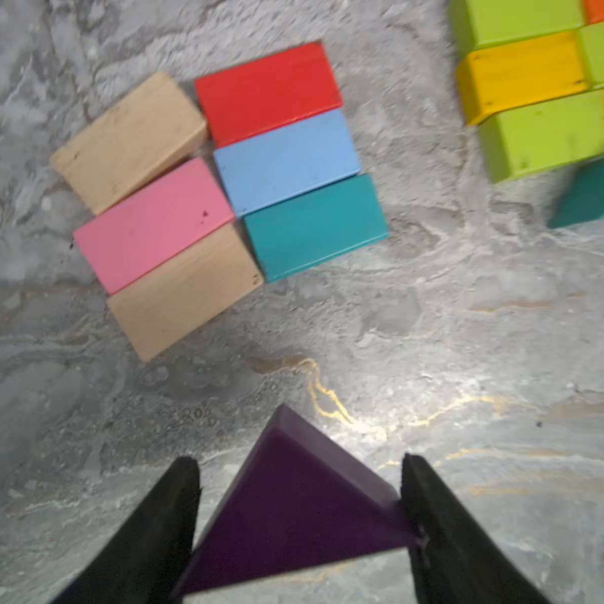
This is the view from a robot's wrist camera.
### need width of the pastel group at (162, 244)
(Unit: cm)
Width-wise, the pastel group at (162, 244) comes in at 12.4 cm.

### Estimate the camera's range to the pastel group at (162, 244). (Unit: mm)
The pastel group at (162, 244) lies at roughly 143 mm from the camera.

